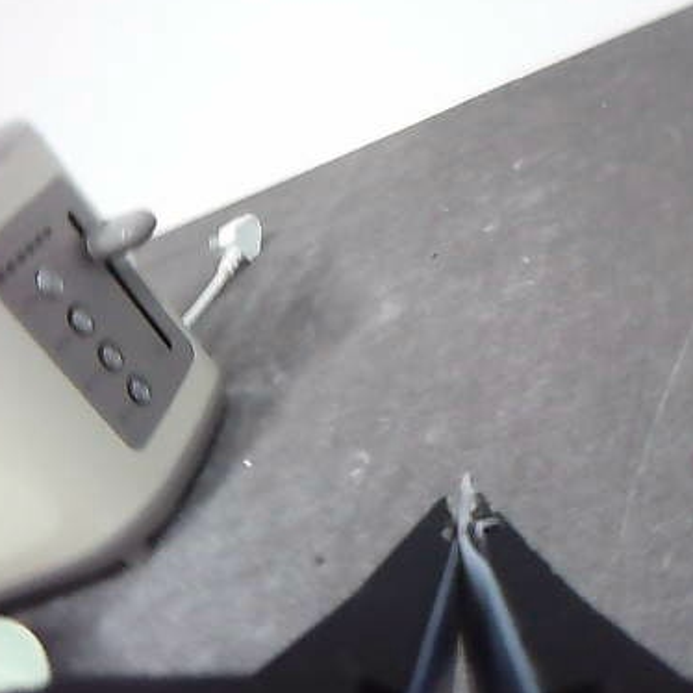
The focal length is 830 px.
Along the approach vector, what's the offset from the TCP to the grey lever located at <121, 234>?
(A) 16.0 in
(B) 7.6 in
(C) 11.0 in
C
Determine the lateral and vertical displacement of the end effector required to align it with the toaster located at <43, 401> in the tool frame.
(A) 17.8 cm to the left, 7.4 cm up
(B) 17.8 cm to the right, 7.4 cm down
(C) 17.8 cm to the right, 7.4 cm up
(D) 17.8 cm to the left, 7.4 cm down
D
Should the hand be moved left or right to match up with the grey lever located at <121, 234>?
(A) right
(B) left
B
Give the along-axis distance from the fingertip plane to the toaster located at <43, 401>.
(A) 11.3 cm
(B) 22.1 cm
B
